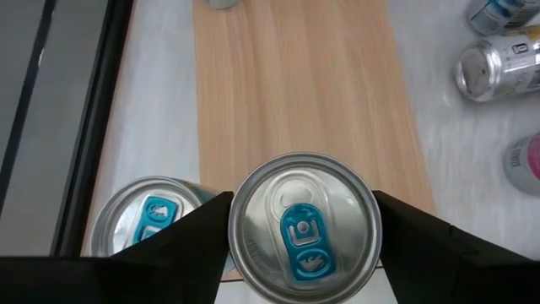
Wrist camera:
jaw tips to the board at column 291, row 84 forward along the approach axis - 17.1 centimetres
